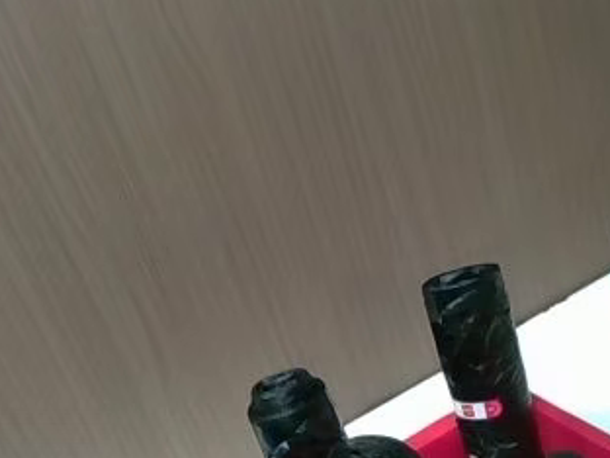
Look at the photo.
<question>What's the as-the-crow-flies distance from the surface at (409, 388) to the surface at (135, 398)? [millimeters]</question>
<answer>231 millimeters</answer>
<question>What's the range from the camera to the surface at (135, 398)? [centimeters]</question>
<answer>56 centimeters</answer>
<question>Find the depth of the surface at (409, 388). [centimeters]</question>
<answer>65 centimeters</answer>
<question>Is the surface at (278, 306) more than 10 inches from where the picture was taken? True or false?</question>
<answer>true</answer>
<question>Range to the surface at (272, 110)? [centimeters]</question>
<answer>56 centimeters</answer>
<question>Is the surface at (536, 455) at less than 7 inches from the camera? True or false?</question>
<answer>false</answer>
